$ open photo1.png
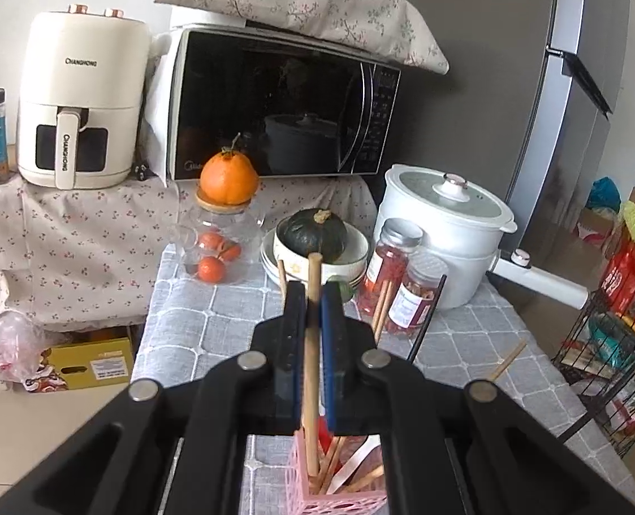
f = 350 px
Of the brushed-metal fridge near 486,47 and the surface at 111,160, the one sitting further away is the brushed-metal fridge near 486,47.
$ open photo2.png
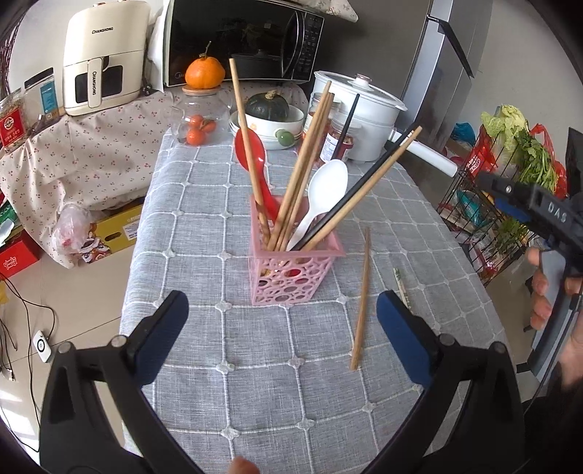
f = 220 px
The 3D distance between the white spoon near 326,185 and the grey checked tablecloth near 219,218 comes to 17.4 centimetres.
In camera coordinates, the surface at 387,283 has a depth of 29.0 centimetres.
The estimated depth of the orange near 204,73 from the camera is 32.7 centimetres.
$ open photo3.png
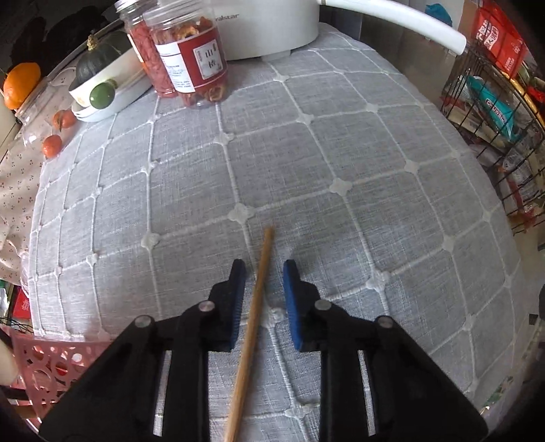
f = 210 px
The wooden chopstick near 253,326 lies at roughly 10.9 centimetres from the camera.
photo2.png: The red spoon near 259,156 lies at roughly 20.1 centimetres from the camera.
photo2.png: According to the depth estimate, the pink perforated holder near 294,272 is 20.4 centimetres from the camera.
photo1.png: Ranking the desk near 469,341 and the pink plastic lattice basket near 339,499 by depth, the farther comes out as the desk.
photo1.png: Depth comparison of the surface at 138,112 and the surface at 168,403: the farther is the surface at 138,112.
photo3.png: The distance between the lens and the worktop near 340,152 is 15.1 centimetres.
